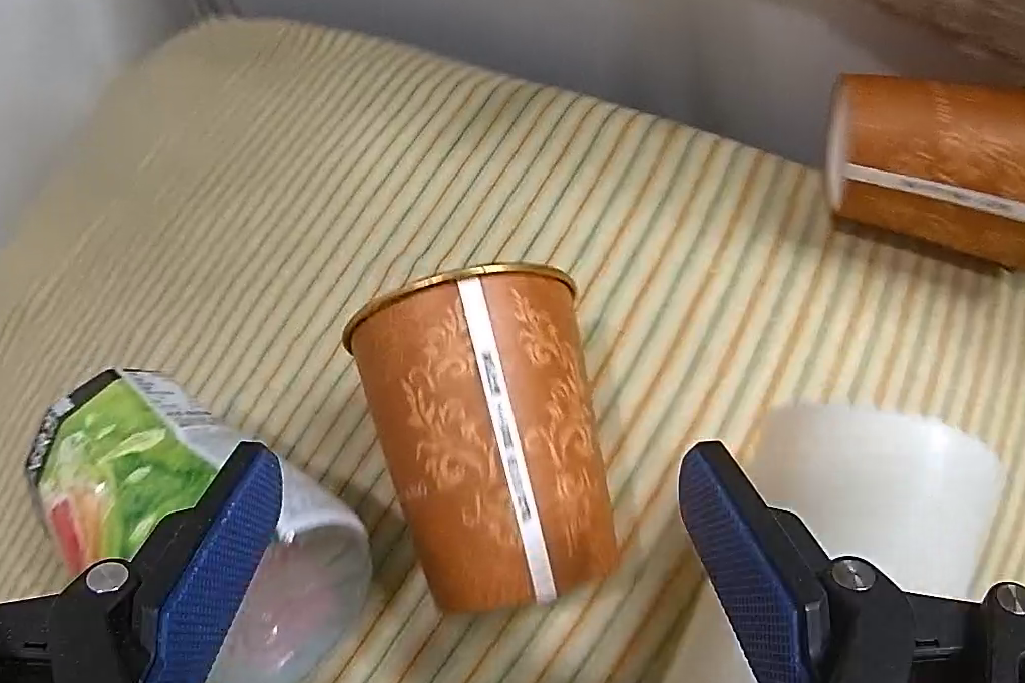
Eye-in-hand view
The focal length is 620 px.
### In the camera image, which way should you move to go from the white cup at pixel <902, 493> toward the orange paper cup at pixel <472, 376>, right or left?
A. right
B. left
B. left

### Looking at a transparency of this image from the side where it reads correctly, is the white cup at pixel <902, 493> to the right or left?
A. left
B. right
B. right

### If the items were listed from top to bottom as they appear in the image, would the orange paper cup at pixel <472, 376> come after the white cup at pixel <902, 493>?
A. no
B. yes
A. no

